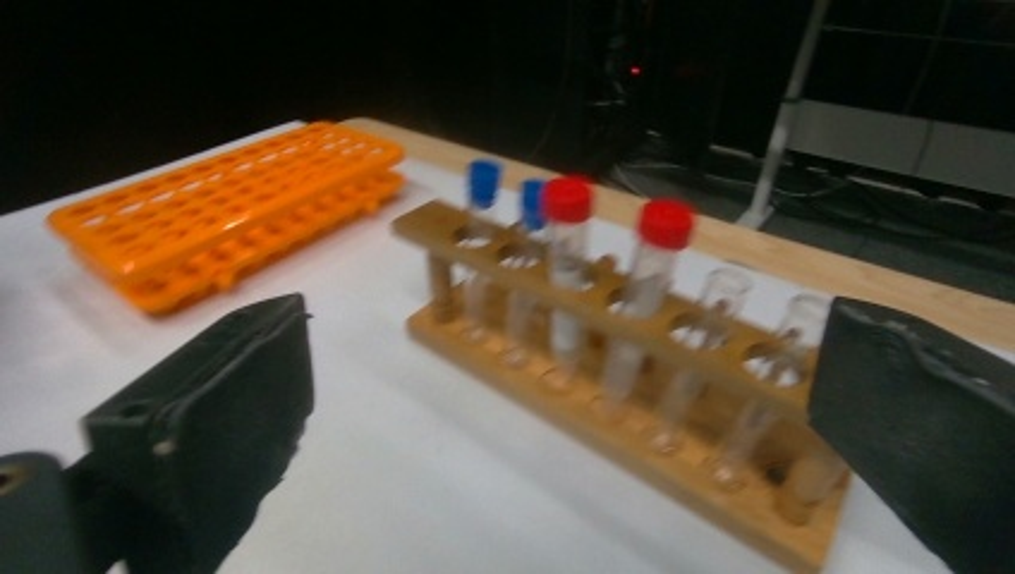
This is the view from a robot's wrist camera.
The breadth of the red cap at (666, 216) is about 1.8 cm.
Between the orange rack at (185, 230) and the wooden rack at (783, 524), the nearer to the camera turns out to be the wooden rack.
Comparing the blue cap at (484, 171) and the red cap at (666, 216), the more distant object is the blue cap.
